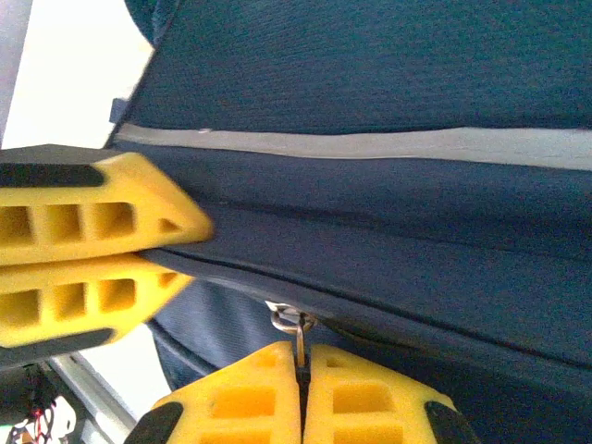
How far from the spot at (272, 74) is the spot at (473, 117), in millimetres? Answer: Approximately 78 mm.
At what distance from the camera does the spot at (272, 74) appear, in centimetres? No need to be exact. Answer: Approximately 14 cm.
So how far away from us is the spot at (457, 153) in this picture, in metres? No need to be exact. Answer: Approximately 0.09 m.
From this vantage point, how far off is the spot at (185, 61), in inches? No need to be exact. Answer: Approximately 7 in.
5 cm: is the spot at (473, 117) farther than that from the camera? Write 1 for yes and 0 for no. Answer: 1
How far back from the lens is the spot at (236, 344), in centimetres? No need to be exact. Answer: Approximately 13 cm.
